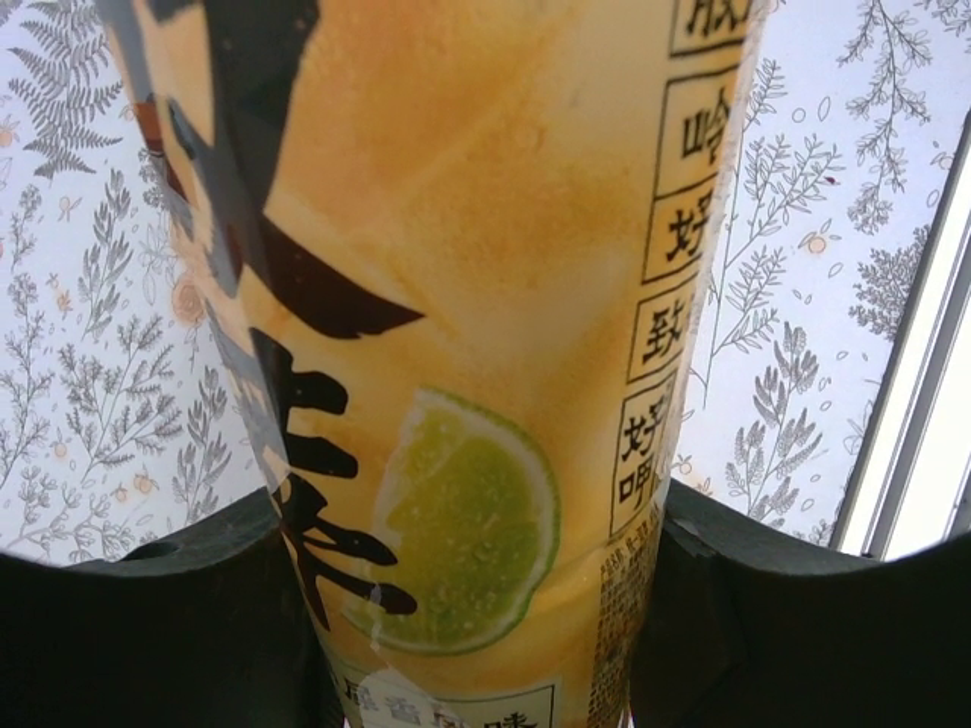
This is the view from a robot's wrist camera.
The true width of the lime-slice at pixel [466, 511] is 22 mm.
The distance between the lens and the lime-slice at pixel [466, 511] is 66 mm.
